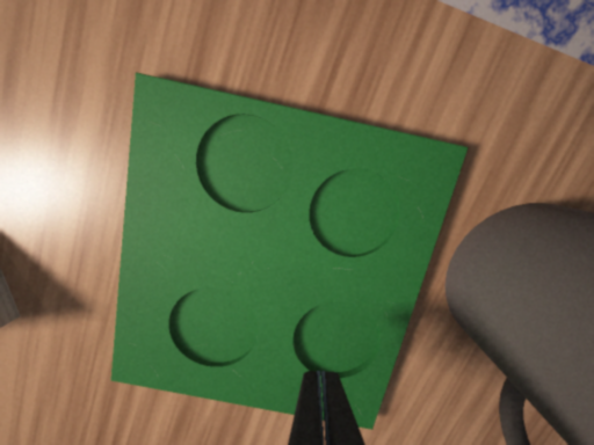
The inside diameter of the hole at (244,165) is 45 mm.
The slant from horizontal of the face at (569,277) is 90 deg.
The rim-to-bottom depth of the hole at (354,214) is 4 mm.
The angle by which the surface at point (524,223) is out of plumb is 0 deg.
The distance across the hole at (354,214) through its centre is 43 mm.
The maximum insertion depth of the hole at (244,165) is 4 mm.
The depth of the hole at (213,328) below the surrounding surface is 4 mm.
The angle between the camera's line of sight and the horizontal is 77 deg.
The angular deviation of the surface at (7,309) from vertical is 0 deg.
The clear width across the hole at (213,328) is 47 mm.
